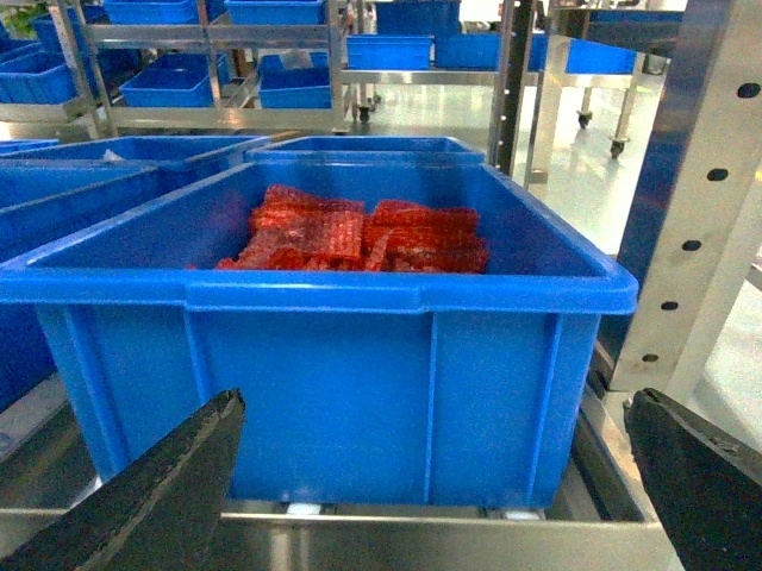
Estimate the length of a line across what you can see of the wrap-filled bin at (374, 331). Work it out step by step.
Physical size ≈ 30.3 cm
Endpoints: (43, 324), (594, 336)
Apparent size = sqrt((594 - 43)^2 + (336 - 324)^2) = 551 px
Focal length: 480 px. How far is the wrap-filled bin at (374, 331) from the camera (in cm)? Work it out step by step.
Depth = focal length * physical size / apparent size = 480 * 30.3 / 551 = 26.4 cm
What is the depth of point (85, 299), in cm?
24.7
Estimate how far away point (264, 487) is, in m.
0.313
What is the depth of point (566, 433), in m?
0.285
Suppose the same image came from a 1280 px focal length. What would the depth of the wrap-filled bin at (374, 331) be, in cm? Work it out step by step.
Depth = focal length * physical size / apparent size = 1280 * 30.3 / 551 = 70.4 cm
